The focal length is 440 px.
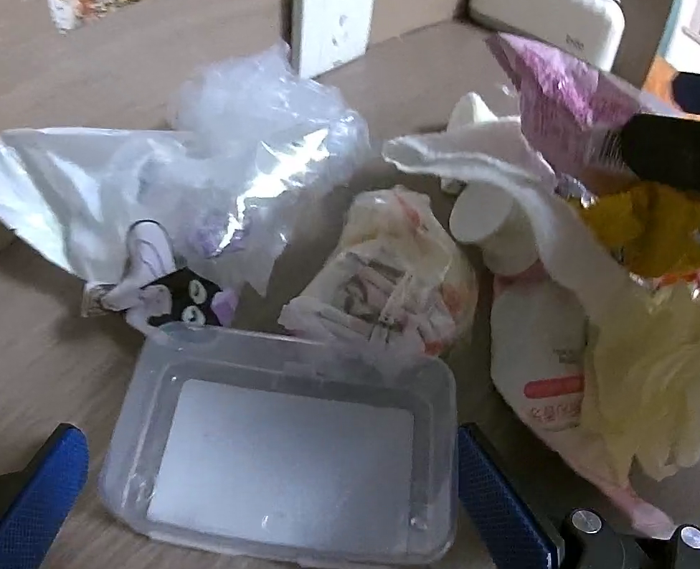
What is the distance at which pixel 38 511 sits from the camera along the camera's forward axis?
66mm

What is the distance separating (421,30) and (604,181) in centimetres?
30.4

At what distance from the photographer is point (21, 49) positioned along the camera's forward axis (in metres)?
0.112

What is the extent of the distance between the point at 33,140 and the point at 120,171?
0.042 meters

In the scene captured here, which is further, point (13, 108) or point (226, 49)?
point (226, 49)

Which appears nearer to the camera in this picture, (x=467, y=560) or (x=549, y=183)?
(x=467, y=560)

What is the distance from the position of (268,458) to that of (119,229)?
8.1 cm

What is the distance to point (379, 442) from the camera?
0.424ft

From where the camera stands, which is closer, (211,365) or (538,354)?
(211,365)

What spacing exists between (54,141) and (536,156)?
0.175 m

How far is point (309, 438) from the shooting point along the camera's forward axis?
126 mm

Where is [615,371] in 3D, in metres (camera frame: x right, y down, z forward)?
(0.092, 0.027, 0.130)

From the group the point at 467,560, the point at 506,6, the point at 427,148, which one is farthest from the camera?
the point at 506,6

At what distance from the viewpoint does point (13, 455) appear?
10.2 cm

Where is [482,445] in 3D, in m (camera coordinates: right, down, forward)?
(0.034, 0.038, 0.100)

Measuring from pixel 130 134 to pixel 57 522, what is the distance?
0.391 ft

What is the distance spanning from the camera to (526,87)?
0.144m

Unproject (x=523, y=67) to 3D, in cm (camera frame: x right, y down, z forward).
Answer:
(6.8, -7.9, 14.1)

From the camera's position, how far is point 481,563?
10.9 cm

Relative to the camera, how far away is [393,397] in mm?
139

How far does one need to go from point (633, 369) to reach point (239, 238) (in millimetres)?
130

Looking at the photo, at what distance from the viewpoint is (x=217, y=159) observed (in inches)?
5.02

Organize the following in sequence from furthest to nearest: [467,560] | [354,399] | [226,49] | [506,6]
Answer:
[506,6]
[226,49]
[354,399]
[467,560]
